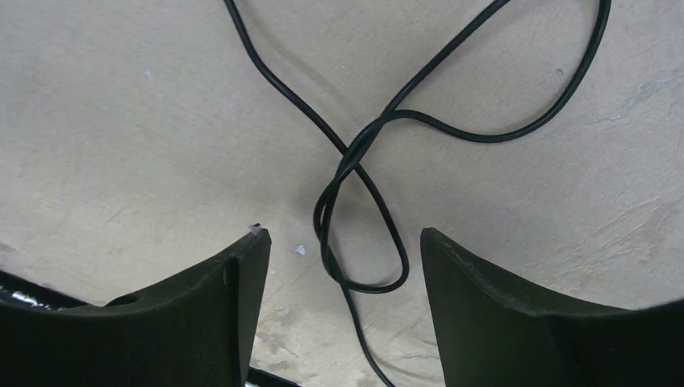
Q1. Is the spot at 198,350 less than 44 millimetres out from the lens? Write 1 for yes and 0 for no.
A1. 0

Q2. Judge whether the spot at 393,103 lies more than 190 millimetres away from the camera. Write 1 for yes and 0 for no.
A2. 0

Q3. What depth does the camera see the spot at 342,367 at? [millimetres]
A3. About 218 millimetres

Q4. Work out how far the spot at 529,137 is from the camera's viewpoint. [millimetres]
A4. About 150 millimetres

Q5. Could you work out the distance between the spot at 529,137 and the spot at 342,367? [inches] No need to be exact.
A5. About 7 inches

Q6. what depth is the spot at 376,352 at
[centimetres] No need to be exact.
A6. About 21 centimetres

